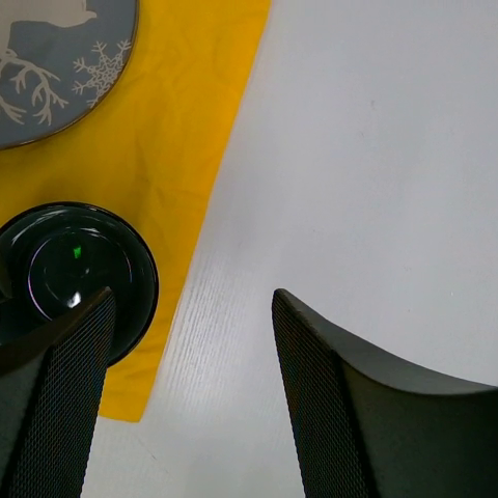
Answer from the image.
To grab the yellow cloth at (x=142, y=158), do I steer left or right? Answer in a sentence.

To line up with the yellow cloth at (x=142, y=158), the gripper must shift left.

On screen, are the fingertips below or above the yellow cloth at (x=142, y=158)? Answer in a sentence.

In the picture, the fingertips are below the yellow cloth at (x=142, y=158).

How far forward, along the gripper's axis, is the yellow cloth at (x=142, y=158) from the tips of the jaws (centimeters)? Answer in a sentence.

Depth-wise, along the approach, the yellow cloth at (x=142, y=158) lies in front of the fingers by 16 cm.

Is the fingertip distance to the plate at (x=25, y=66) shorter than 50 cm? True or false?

true

